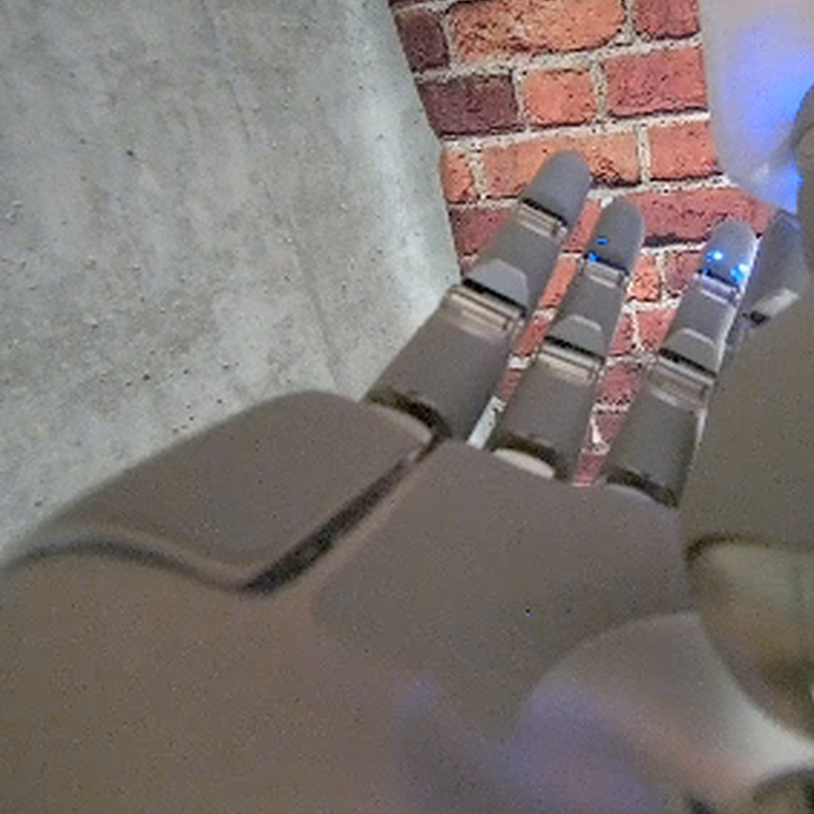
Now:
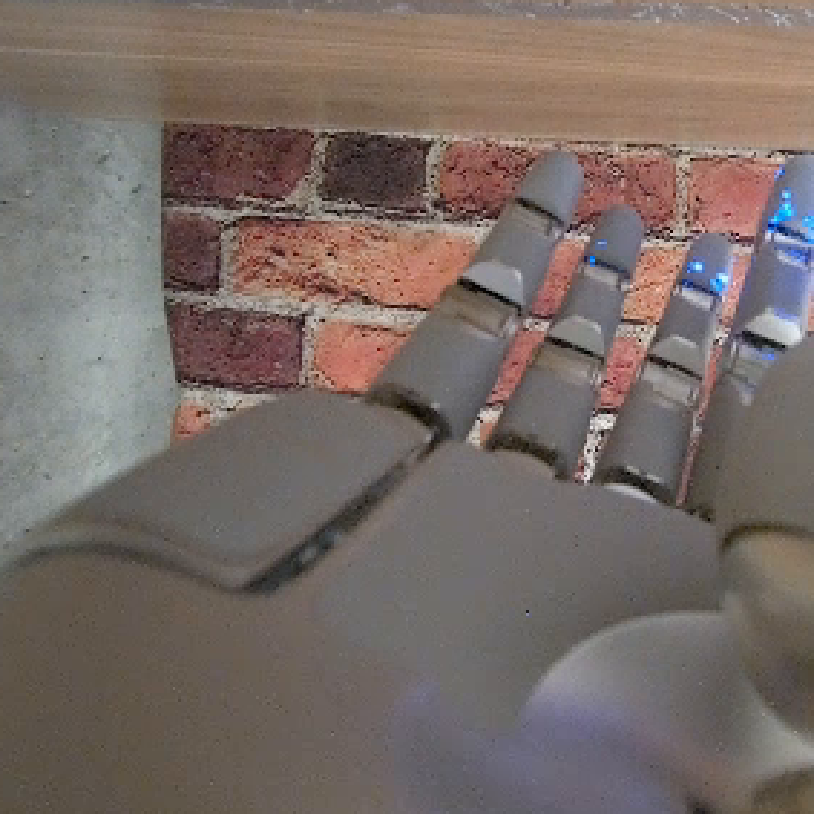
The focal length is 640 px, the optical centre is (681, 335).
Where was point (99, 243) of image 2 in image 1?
[356, 50]
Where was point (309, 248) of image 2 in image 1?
[502, 18]
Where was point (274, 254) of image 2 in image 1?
[480, 28]
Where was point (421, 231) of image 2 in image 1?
out of view
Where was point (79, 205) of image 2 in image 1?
[339, 23]
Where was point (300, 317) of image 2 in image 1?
[508, 73]
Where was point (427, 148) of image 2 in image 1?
out of view
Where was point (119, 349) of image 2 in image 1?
[388, 128]
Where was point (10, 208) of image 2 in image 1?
[310, 31]
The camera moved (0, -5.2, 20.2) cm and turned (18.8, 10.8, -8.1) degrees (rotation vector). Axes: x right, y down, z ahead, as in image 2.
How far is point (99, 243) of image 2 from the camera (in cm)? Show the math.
Same point in image 1: (356, 50)
Lens distortion: small, but non-square pixels can throw off triangulation
Depth by eye ≈ 55.3 cm
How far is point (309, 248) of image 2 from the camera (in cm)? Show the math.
Same point in image 1: (502, 18)
Lens distortion: small, but non-square pixels can throw off triangulation
Depth by eye ≈ 51.1 cm
